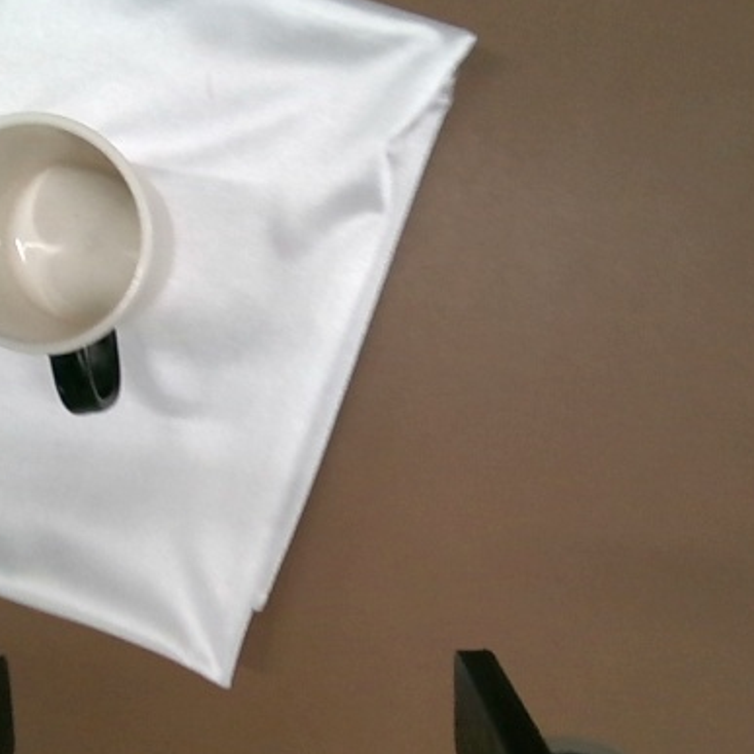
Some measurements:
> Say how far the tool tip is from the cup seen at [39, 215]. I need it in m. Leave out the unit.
0.289
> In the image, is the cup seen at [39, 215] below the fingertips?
no
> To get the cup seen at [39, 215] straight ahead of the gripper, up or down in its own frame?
up
